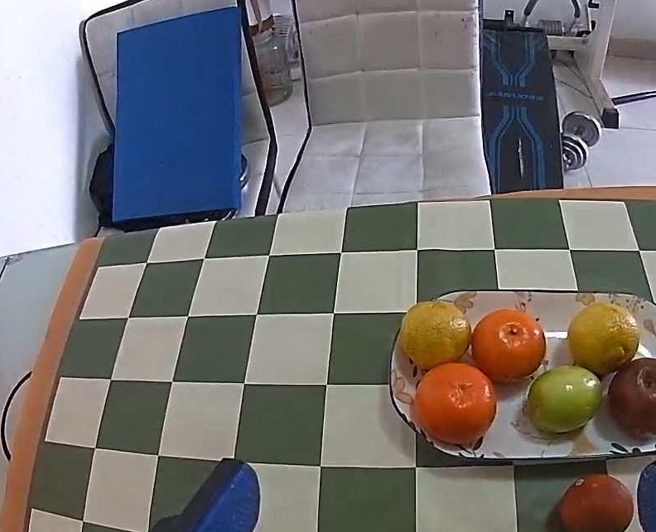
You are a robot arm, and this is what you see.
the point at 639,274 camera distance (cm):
44.1
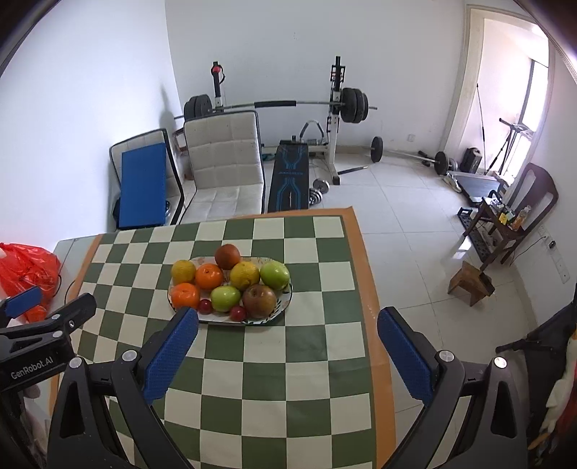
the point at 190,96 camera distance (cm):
164.8
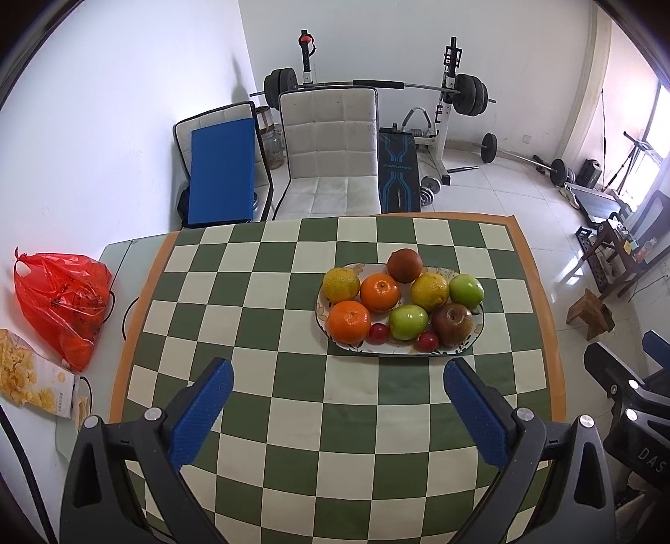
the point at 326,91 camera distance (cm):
77.8
